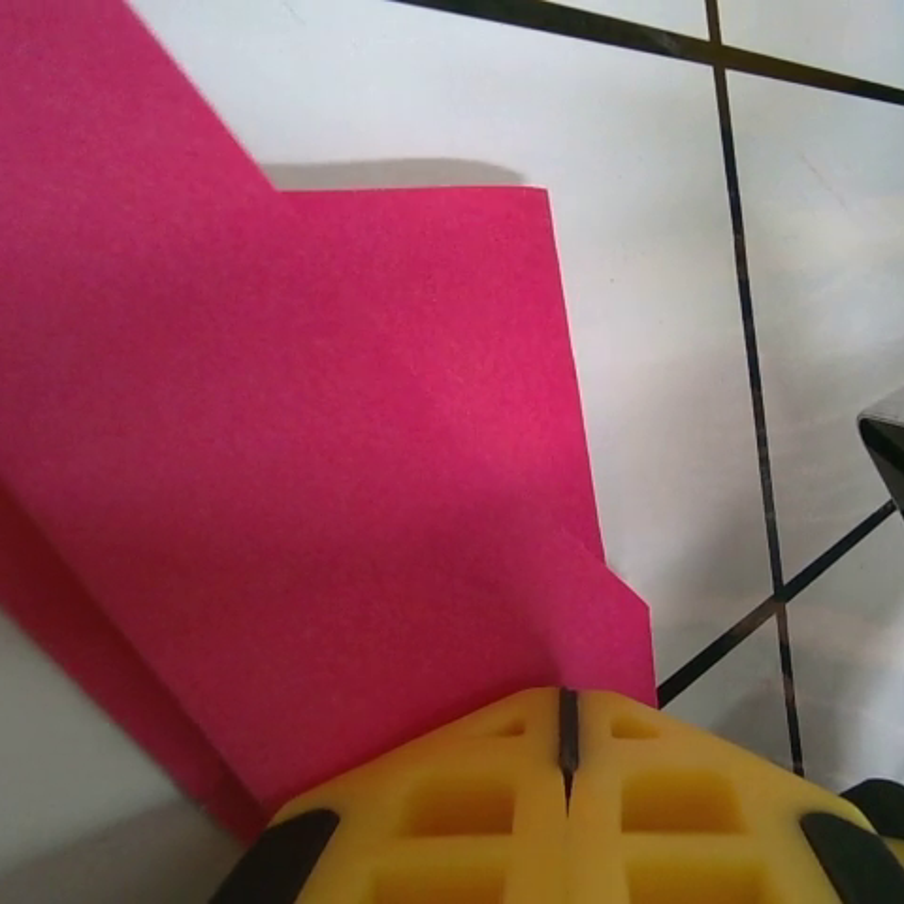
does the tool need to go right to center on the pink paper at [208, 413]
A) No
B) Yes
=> A)
